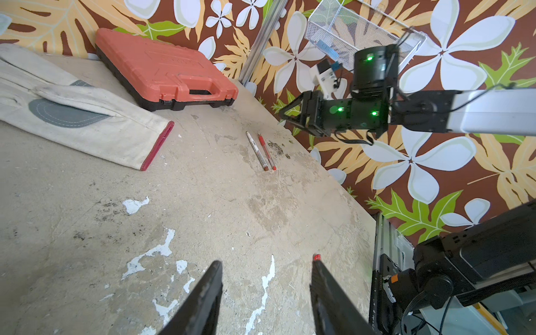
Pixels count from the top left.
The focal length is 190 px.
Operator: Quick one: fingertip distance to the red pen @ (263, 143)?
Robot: 44.1 cm
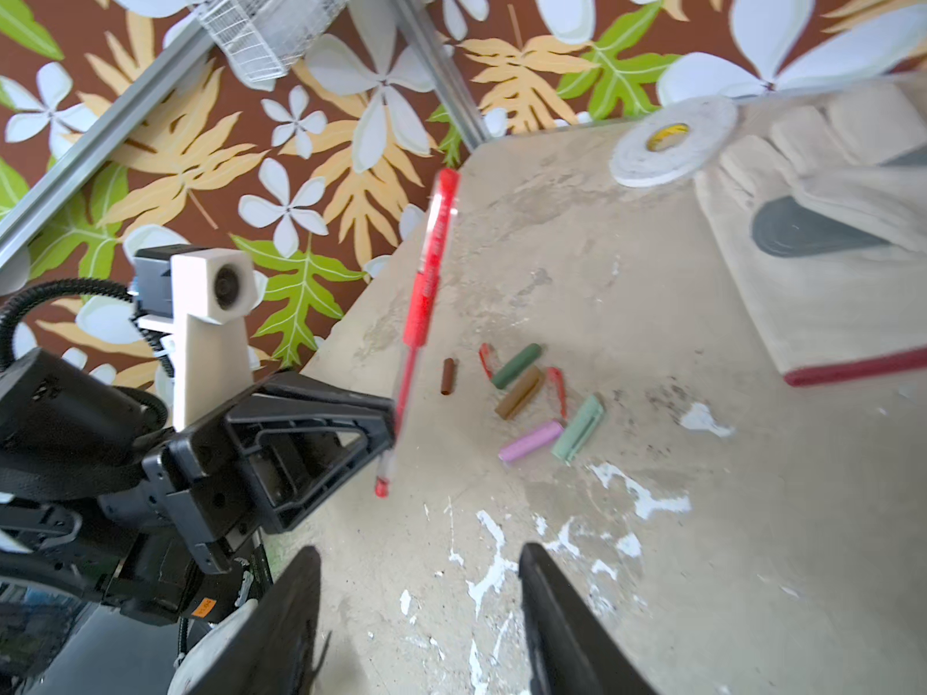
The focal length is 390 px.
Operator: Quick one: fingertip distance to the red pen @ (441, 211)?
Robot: 10.6 cm
